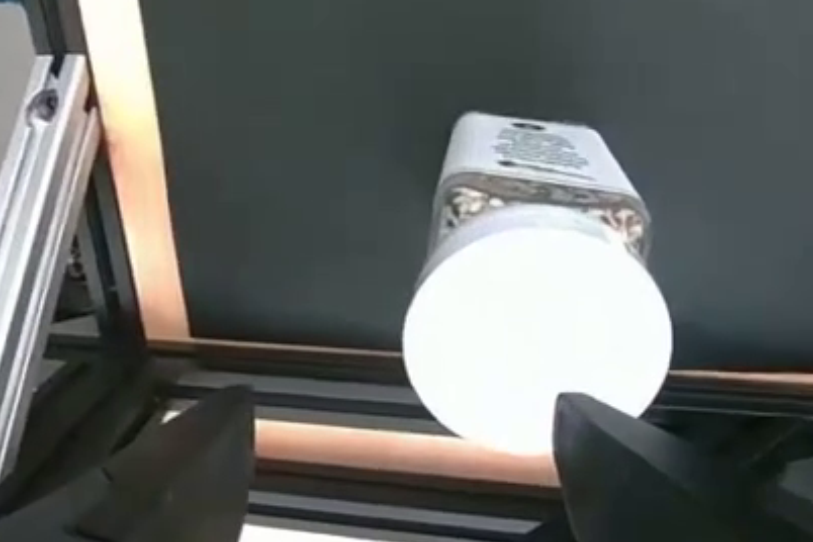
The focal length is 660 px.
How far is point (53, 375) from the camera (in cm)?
23.5
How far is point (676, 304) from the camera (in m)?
0.209
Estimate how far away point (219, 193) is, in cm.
22.6
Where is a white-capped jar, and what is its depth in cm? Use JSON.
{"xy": [536, 280], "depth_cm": 10.5}
